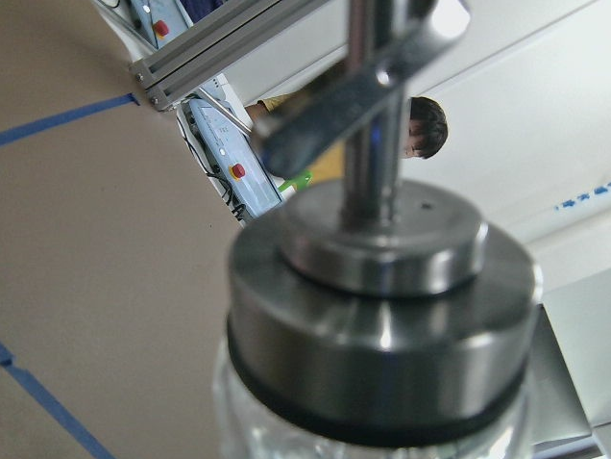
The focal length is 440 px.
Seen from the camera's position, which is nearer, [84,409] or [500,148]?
[84,409]

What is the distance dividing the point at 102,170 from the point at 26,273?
153 mm

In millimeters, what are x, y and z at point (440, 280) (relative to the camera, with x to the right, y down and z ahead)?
(52, 20, 172)

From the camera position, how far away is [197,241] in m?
0.544

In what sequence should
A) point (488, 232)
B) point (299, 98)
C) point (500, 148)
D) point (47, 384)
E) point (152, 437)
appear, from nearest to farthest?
point (299, 98), point (488, 232), point (47, 384), point (152, 437), point (500, 148)

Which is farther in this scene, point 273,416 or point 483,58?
point 483,58

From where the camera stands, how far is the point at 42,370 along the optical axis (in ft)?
0.977

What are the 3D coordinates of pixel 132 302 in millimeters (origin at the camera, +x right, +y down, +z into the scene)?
(-155, 66, 399)

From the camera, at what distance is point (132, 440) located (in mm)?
336

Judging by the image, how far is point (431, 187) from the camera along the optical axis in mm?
217

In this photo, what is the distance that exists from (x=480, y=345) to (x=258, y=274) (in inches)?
3.56

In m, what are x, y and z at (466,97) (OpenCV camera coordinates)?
(0.839, -0.686, 2.311)

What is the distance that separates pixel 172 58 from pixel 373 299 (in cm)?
49.5

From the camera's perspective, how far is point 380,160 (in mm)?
169

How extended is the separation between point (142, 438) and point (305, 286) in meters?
0.252

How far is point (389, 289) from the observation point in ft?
0.553

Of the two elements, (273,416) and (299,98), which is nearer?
(299,98)

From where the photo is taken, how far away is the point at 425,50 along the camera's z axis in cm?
14.7

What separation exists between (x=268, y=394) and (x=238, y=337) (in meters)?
0.026

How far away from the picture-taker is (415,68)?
14.8 cm

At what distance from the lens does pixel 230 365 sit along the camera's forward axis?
7.91 inches

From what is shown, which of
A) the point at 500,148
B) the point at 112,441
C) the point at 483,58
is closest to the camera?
the point at 112,441

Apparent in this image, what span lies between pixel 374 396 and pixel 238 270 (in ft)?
0.245
